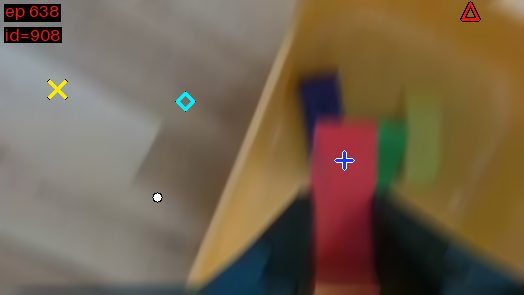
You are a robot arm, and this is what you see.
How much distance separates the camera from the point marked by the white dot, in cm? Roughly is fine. 20 centimeters
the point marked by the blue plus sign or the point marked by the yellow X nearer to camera the point marked by the blue plus sign
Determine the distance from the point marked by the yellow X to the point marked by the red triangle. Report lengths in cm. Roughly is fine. 20 centimeters
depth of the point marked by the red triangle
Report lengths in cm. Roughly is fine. 17 centimeters
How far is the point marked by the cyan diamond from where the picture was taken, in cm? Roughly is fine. 19 centimeters
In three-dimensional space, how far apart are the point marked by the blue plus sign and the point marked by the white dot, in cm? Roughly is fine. 13 centimeters
